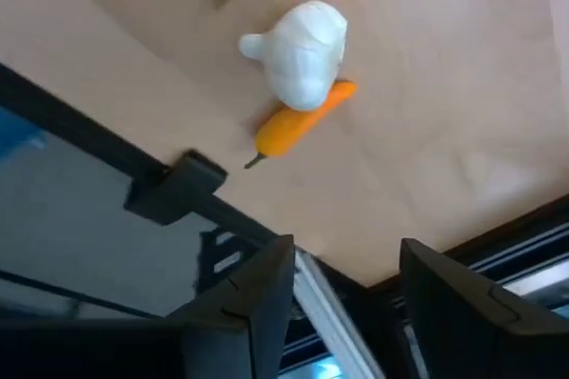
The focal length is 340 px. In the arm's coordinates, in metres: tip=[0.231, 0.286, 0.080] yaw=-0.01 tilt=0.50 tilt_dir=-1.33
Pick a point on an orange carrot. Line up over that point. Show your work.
Orange carrot: pixel (296, 124)
Where the gripper would land: (321, 117)
Error right in the image ≈ -0.012 m
Error up in the image ≈ -0.002 m
Image right, in the arm's axes = (cos(yaw), sin(yaw)) = (cos(-0.01), sin(-0.01)) = (1.000, -0.010)
Image up, in the arm's axes = (-sin(yaw), cos(yaw)) = (0.010, 1.000)
Move = error right × image right + error up × image up = -0.012 × (1.000, -0.010) + (-0.002) × (0.010, 1.000) = (-0.012, -0.002) m
Target = tip + move = (0.231, 0.286) + (-0.012, -0.002) = (0.219, 0.284) m
Length of the move = √((-0.012)² + (-0.002)²) = 0.012 m
Lined up to begin with (within 0.02 m)? 0.012 < 0.02, so yes
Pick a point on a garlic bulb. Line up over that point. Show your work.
Garlic bulb: pixel (299, 47)
Where the gripper would land: (321, 117)
Error right in the image ≈ -0.009 m
Error up in the image ≈ 0.039 m
Image right, in the arm's axes = (cos(yaw), sin(yaw)) = (cos(-0.01), sin(-0.01)) = (1.000, -0.010)
Image up, in the arm's axes = (-sin(yaw), cos(yaw)) = (0.010, 1.000)
Move = error right × image right + error up × image up = -0.009 × (1.000, -0.010) + 0.039 × (0.010, 1.000) = (-0.009, 0.039) m
Target = tip + move = (0.231, 0.286) + (-0.009, 0.039) = (0.222, 0.325) m
Length of the move = √((-0.009)² + 0.039²) = 0.040 m
Lined up to begin with (within 0.02 m)? 0.040 ≥ 0.02, so no
